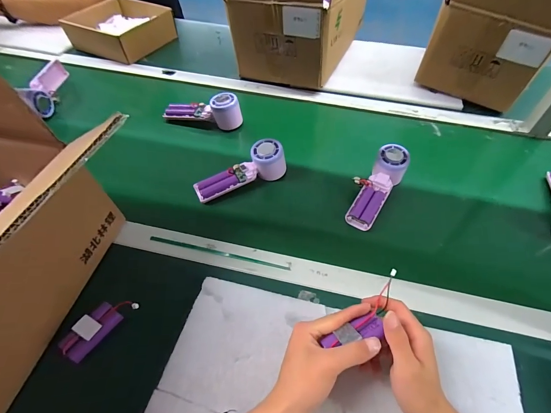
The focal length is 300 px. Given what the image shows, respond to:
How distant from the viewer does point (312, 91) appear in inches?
28.23

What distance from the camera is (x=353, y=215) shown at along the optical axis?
47.5cm

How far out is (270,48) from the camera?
676 millimetres

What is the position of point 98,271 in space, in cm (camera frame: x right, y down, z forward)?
(-24.8, 9.3, 43.7)

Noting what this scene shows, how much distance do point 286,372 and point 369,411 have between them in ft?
0.375

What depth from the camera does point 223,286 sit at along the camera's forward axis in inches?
16.17

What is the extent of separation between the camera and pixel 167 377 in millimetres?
343

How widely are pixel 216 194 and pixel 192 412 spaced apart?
312 millimetres

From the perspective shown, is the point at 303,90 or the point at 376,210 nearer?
the point at 376,210

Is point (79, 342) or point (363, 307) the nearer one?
point (363, 307)

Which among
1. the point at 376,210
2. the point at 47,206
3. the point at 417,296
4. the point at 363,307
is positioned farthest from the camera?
the point at 376,210

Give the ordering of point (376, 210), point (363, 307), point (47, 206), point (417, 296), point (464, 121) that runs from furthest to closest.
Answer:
point (464, 121) → point (376, 210) → point (417, 296) → point (47, 206) → point (363, 307)

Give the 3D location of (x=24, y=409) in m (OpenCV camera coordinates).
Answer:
(-0.285, 0.232, 0.354)

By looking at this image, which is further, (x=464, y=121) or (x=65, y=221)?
(x=464, y=121)

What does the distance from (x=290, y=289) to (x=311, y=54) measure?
0.504 m

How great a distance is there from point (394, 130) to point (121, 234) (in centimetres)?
68.3

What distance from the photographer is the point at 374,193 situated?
19.27 inches

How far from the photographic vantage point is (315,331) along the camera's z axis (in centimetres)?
30.6

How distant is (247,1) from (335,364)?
2.238ft

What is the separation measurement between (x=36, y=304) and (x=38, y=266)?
45mm

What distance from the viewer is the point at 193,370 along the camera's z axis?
346 millimetres

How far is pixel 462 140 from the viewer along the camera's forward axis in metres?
0.690

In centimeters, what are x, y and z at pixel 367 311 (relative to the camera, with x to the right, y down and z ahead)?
(10.0, 11.5, 31.3)
